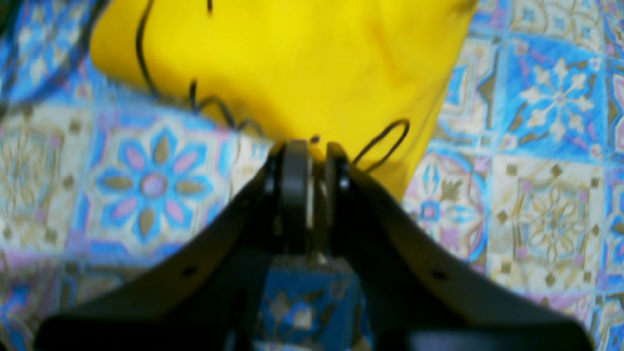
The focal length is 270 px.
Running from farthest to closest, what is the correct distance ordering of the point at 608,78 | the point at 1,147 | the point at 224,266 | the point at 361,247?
1. the point at 608,78
2. the point at 1,147
3. the point at 361,247
4. the point at 224,266

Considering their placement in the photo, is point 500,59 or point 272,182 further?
point 500,59

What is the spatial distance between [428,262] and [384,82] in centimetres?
13.0

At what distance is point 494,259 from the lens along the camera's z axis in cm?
17.9

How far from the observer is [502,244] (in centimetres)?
18.1

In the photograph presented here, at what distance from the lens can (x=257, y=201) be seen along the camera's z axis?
84mm

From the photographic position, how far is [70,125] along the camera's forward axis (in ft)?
0.550

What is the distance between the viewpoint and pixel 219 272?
0.058 meters

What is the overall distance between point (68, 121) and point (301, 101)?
0.490ft

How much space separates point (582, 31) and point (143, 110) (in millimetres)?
325

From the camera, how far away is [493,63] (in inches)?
7.61

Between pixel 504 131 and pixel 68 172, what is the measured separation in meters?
0.292

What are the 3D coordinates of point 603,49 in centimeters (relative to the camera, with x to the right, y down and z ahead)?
(22.5, -9.8, 20.1)

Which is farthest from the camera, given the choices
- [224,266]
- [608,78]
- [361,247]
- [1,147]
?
[608,78]

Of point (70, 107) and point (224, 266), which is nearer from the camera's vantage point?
point (224, 266)

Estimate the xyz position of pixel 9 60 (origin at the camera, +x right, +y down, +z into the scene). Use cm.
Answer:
(-19.4, -7.4, 16.7)

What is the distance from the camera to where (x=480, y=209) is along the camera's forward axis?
0.598ft

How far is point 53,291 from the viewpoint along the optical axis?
0.159 metres

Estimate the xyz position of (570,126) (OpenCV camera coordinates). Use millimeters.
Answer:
(189, -36, 193)

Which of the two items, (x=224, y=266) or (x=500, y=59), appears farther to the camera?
(x=500, y=59)

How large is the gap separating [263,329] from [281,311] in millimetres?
16

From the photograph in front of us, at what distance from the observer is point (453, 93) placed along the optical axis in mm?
188

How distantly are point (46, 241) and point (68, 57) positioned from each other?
0.117 meters
